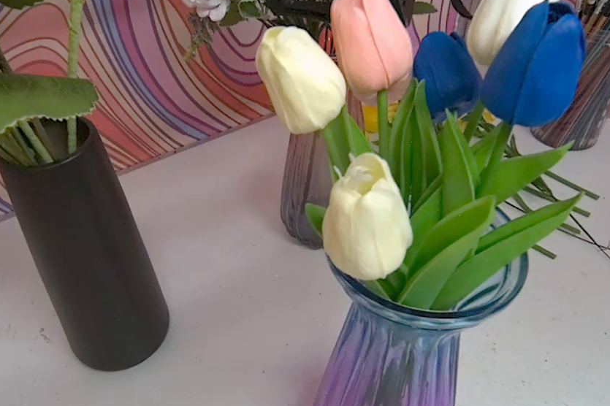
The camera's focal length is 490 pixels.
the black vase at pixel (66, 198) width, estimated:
81 mm
